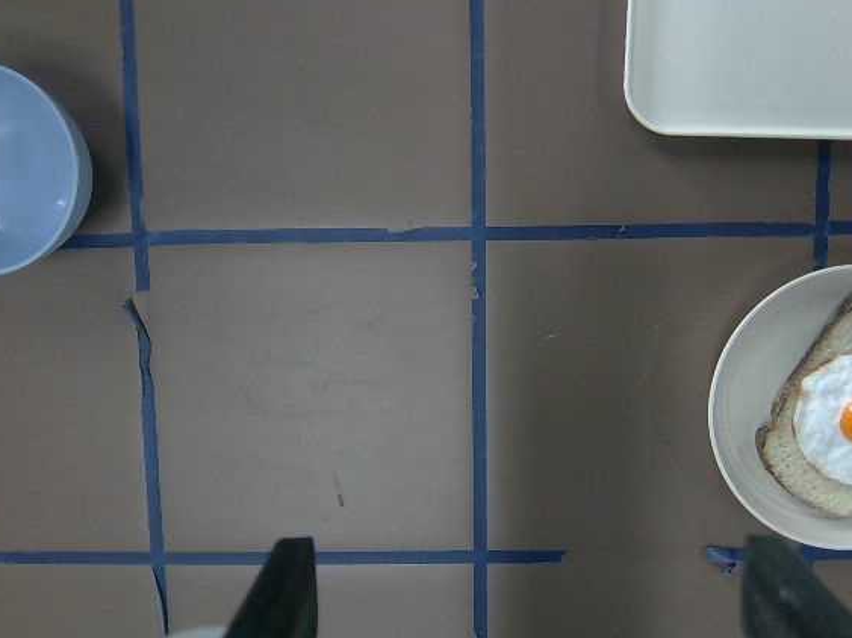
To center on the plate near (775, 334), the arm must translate right.
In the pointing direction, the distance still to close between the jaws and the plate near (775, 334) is 13 inches.
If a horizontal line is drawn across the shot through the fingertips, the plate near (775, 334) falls above it.
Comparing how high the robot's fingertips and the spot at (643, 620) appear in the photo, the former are higher.
